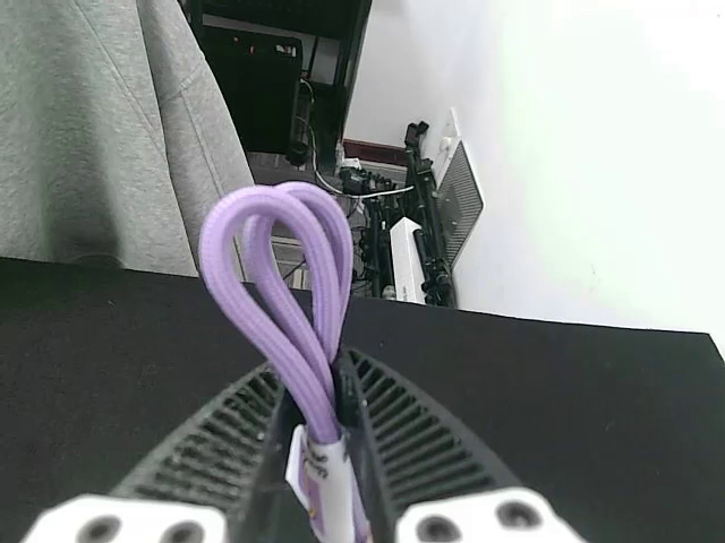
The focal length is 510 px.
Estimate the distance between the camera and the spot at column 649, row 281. 67.9 centimeters
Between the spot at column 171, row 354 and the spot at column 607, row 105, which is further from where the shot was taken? The spot at column 607, row 105
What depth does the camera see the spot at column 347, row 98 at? 187.6 centimeters
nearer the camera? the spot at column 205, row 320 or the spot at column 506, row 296 The spot at column 205, row 320
